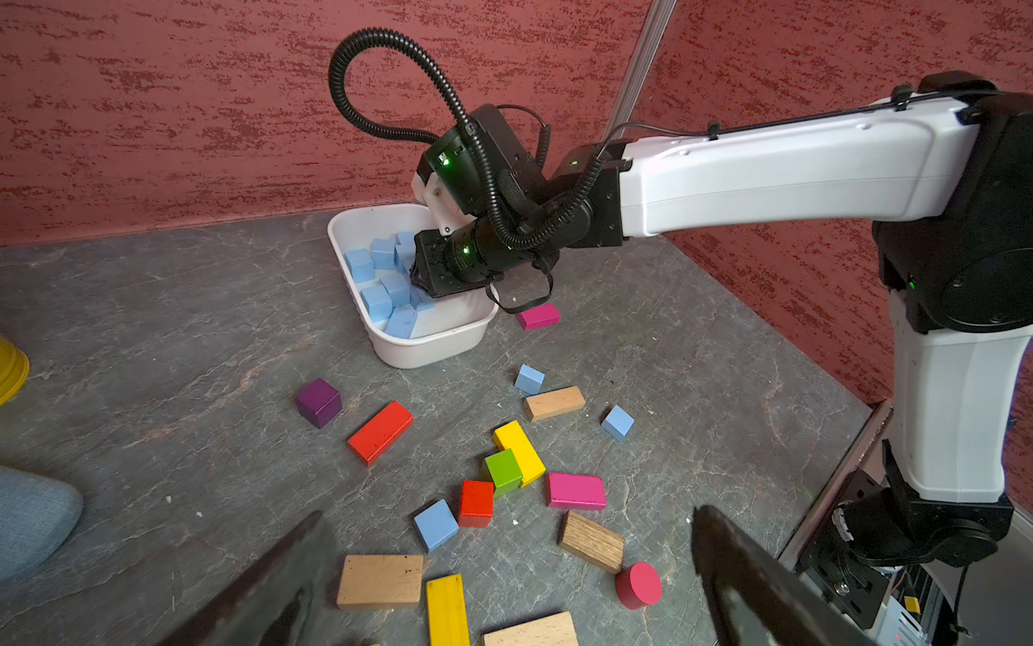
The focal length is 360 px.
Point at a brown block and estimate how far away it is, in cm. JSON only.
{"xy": [589, 541], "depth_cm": 34.4}
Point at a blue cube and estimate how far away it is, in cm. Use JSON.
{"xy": [618, 422], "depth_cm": 44.2}
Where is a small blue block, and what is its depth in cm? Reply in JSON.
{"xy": [436, 521], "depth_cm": 32.5}
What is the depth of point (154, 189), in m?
0.48
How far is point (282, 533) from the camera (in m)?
0.31
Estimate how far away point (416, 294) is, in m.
0.49
